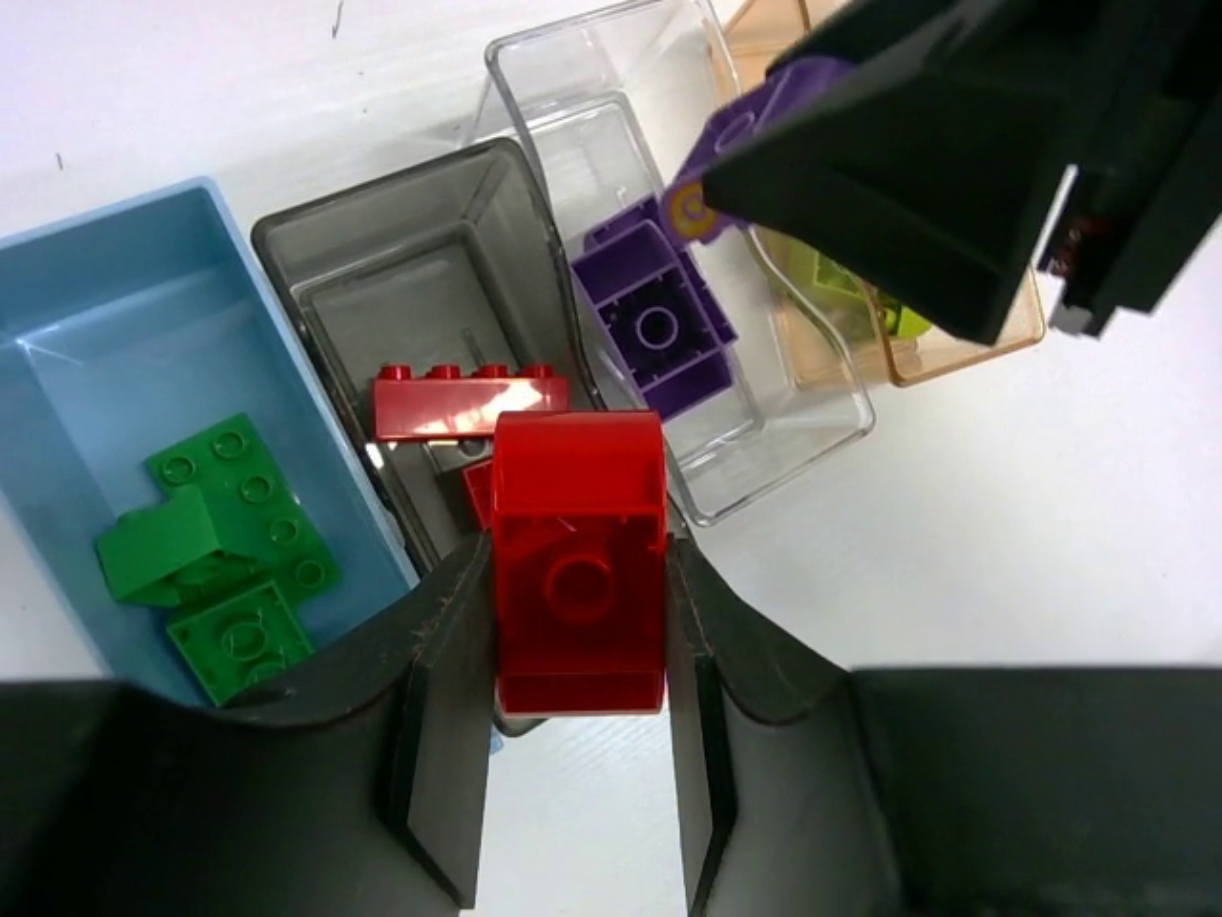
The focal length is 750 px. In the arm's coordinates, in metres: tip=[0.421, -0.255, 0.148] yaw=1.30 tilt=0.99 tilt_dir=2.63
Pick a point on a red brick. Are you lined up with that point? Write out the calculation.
Red brick: pixel (579, 564)
Going straight down, the gripper lands at: (584, 552)
Error right in the picture ≈ -0.005 m
Error up in the picture ≈ -0.002 m
Picture right, in the arm's axes = (cos(yaw), sin(yaw)) = (cos(1.30), sin(1.30)) = (0.267, 0.964)
Picture up, in the arm's axes = (-sin(yaw), cos(yaw)) = (-0.964, 0.267)
Move = error right × picture right + error up × picture up = -0.005 × (0.267, 0.964) + (-0.002) × (-0.964, 0.267) = (0.001, -0.005) m
New position = tip + move = (0.421, -0.255) + (0.001, -0.005) = (0.422, -0.260) m
Length of the move = √(0.001² + (-0.005)²) = 0.005 m
Lined up (within 0.02 m)? 0.005 < 0.02, so yes
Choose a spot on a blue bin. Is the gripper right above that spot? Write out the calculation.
Blue bin: pixel (115, 325)
Going straight down, the gripper lands at: (584, 552)
Error right in the picture ≈ -0.113 m
Error up in the picture ≈ 0.067 m
Picture right, in the arm's axes = (cos(yaw), sin(yaw)) = (cos(1.30), sin(1.30)) = (0.267, 0.964)
Picture up, in the arm's axes = (-sin(yaw), cos(yaw)) = (-0.964, 0.267)
Move = error right × picture right + error up × picture up = -0.113 × (0.267, 0.964) + 0.067 × (-0.964, 0.267) = (-0.095, -0.091) m
New position = tip + move = (0.421, -0.255) + (-0.095, -0.091) = (0.326, -0.346) m
Length of the move = √((-0.095)² + (-0.091)²) = 0.132 m
Lined up (within 0.02 m)? 0.132 ≥ 0.02, so no
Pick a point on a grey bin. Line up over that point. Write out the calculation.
Grey bin: pixel (363, 268)
Going straight down, the gripper lands at: (584, 552)
Error right in the picture ≈ -0.039 m
Error up in the picture ≈ 0.095 m
Picture right, in the arm's axes = (cos(yaw), sin(yaw)) = (cos(1.30), sin(1.30)) = (0.267, 0.964)
Picture up, in the arm's axes = (-sin(yaw), cos(yaw)) = (-0.964, 0.267)
Move = error right × picture right + error up × picture up = -0.039 × (0.267, 0.964) + 0.095 × (-0.964, 0.267) = (-0.102, -0.012) m
New position = tip + move = (0.421, -0.255) + (-0.102, -0.012) = (0.319, -0.267) m
Length of the move = √((-0.102)² + (-0.012)²) = 0.103 m
Lined up to begin with (within 0.02 m)? 0.103 ≥ 0.02, so no
